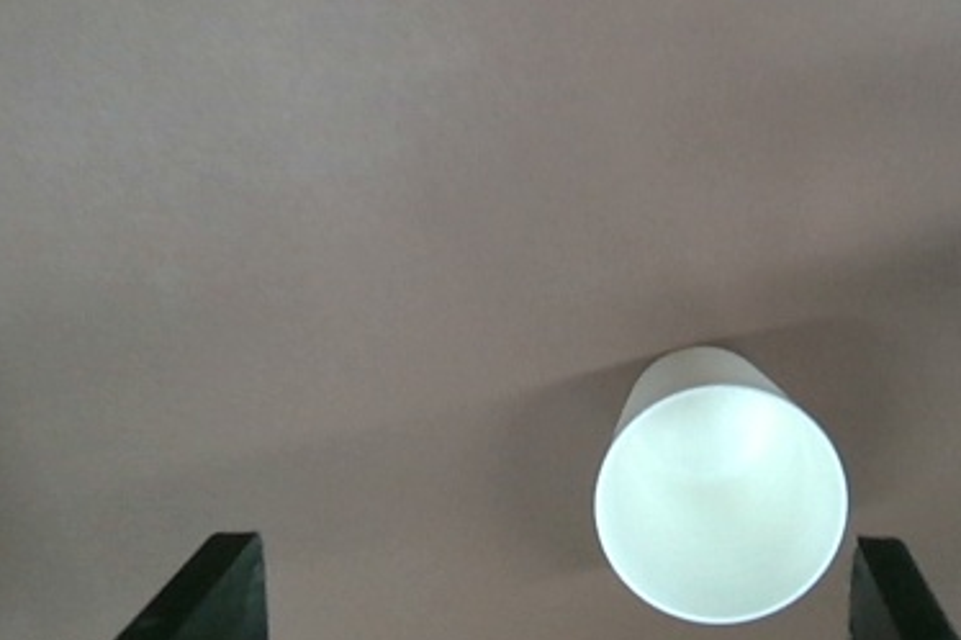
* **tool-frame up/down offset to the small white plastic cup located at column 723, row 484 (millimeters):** down by 61
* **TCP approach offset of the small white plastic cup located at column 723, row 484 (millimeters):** 216
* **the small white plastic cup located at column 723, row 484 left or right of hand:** right
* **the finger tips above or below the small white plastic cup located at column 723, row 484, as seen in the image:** below
